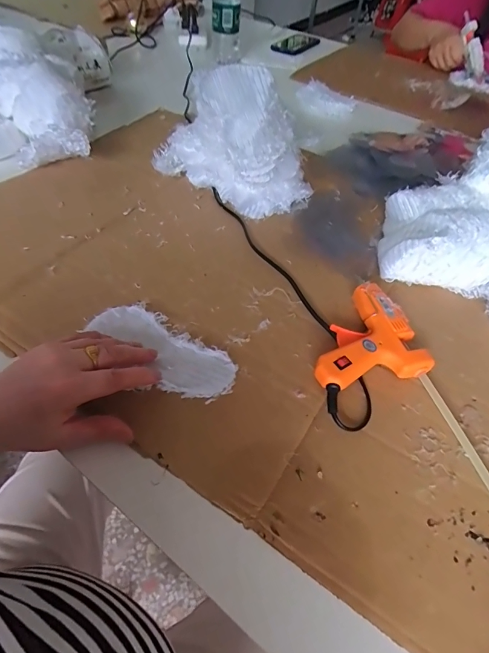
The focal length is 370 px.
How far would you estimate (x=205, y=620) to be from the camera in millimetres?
421

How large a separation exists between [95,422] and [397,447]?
25.5cm

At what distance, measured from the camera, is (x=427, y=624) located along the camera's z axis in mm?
253

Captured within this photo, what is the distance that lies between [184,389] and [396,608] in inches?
8.83

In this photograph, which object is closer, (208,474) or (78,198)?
(208,474)

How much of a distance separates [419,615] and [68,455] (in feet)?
0.92

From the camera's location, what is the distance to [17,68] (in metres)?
0.58

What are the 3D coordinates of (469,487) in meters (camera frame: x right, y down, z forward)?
(0.184, 0.131, 0.309)

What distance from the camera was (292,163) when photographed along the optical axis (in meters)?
0.49

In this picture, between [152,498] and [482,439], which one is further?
[482,439]

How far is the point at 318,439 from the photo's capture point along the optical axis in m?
0.33

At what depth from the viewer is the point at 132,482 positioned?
0.981 ft

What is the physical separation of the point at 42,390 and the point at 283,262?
0.30 metres

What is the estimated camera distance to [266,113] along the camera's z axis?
0.47m

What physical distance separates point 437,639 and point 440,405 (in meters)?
0.18

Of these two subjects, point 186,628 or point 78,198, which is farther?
point 78,198

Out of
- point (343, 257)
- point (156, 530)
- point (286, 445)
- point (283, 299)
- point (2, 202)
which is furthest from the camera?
point (2, 202)

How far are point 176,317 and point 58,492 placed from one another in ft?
0.92

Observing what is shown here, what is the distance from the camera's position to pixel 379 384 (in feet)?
1.18

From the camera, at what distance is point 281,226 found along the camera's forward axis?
51.3 centimetres

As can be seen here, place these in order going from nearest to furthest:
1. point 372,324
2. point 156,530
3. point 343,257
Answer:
point 156,530
point 372,324
point 343,257

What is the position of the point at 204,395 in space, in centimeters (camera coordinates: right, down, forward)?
(-3.7, 6.3, 33.9)

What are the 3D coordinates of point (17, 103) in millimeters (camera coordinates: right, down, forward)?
(-374, -368, 607)
